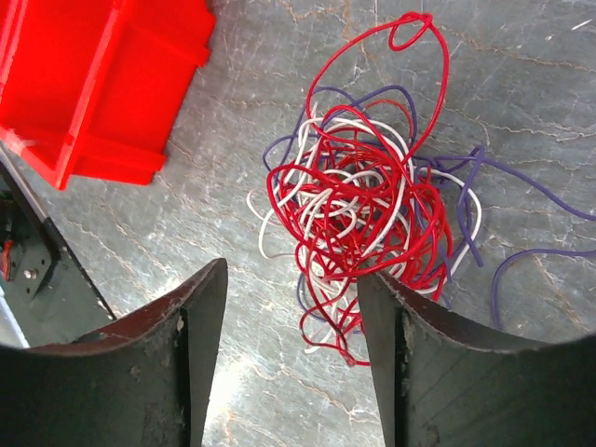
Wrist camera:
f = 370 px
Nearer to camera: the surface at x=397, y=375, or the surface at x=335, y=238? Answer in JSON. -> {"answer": "surface at x=397, y=375"}
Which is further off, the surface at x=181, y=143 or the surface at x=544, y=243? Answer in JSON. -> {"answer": "surface at x=181, y=143"}
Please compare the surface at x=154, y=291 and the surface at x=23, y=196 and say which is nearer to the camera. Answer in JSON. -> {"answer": "surface at x=154, y=291"}
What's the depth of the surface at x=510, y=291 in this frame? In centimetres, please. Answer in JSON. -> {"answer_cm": 18.3}
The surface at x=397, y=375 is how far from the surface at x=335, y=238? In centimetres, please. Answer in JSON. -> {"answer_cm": 10.1}
